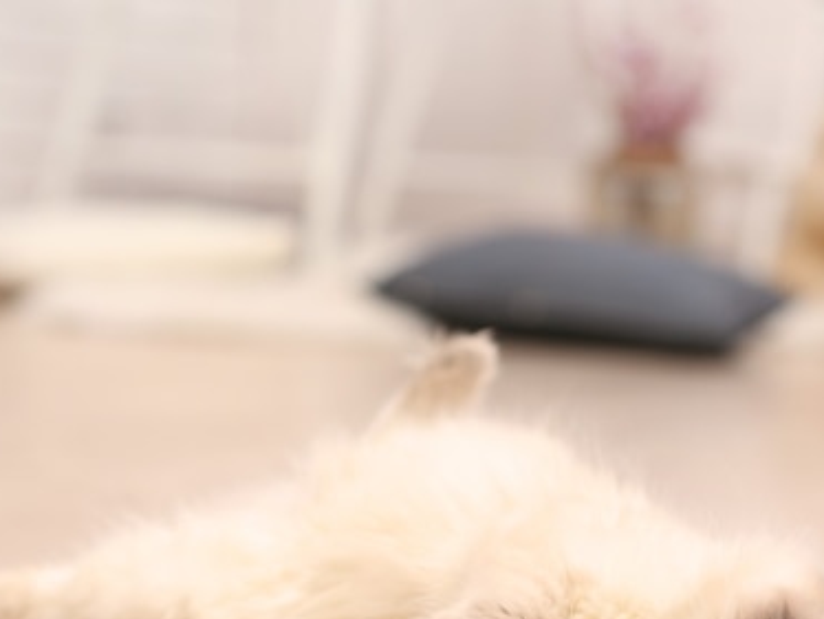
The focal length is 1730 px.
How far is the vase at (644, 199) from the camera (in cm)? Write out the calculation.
Edge pixels: (592, 193), (695, 193)
Physical size ≈ 29.0 cm
Apparent size = 695 − 592 = 103 px
Depth = focal length × physical size / apparent size = 1730 × 29.0 / 103 = 487.1 cm
